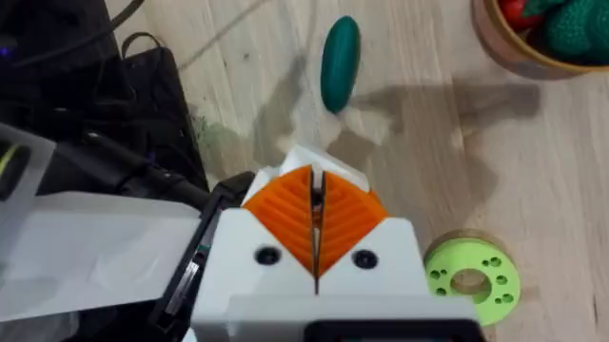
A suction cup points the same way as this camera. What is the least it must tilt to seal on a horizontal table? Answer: around 19 deg
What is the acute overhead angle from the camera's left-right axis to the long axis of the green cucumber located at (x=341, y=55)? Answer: around 83 deg
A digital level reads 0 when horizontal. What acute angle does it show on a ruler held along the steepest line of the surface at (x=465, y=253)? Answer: around 4 deg
